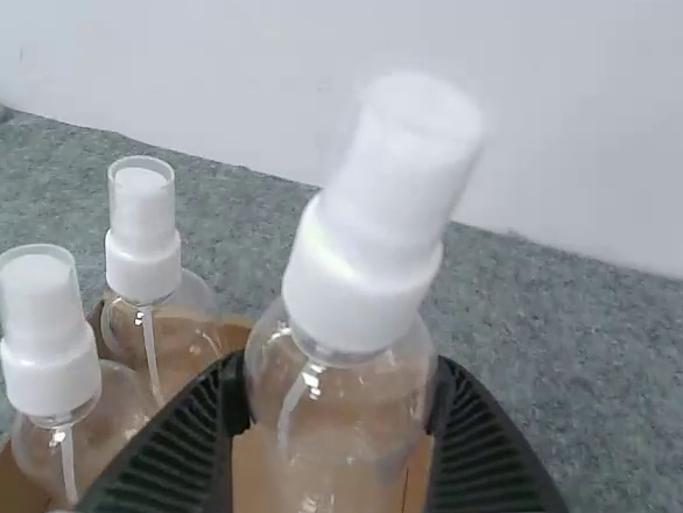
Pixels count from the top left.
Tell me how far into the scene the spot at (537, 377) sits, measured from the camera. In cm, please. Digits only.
27.5
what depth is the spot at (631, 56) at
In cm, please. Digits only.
25.2
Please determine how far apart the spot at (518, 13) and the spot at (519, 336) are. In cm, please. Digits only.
16.6
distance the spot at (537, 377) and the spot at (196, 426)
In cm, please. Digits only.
22.3
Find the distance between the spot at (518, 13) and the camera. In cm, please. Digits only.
25.6
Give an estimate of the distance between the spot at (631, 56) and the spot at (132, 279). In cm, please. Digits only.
24.5
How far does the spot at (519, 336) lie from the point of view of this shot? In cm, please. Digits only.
29.1
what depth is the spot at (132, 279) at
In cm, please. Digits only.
16.2
